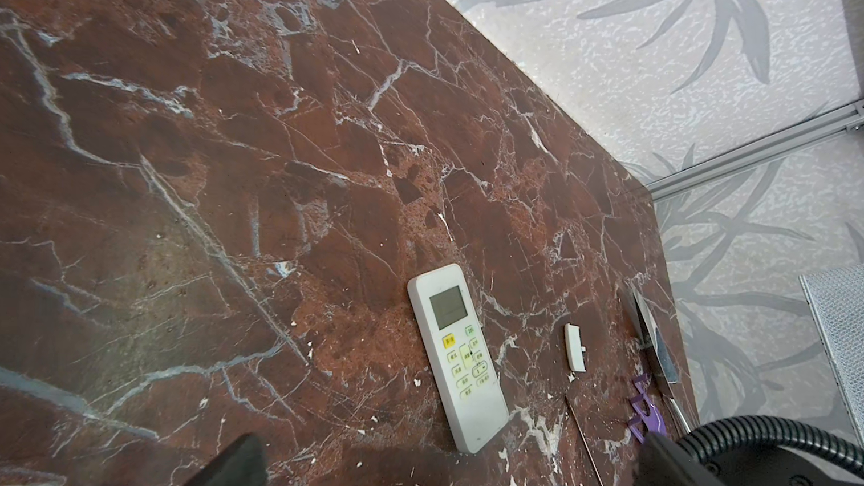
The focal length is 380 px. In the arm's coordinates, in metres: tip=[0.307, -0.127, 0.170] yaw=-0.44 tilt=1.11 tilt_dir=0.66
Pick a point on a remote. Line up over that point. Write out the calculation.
Remote: pixel (467, 379)
Spot straight below the gripper: (237, 451)
Offset right in the image ≈ 0.152 m
Offset up in the image ≈ 0.044 m
Image right, in the arm's axes = (cos(yaw), sin(yaw)) = (cos(-0.44), sin(-0.44)) = (0.905, -0.426)
Image up, in the arm's axes = (-sin(yaw), cos(yaw)) = (0.426, 0.905)
Move = offset right · image right + offset up · image up = 0.152 · (0.905, -0.426) + 0.044 · (0.426, 0.905) = (0.156, -0.025) m
New position = tip + move = (0.307, -0.127) + (0.156, -0.025) = (0.463, -0.152) m
Distance to move = √(0.156² + (-0.025)²) = 0.158 m
Lined up to begin with (within 0.02 m)? 0.158 ≥ 0.02, so no
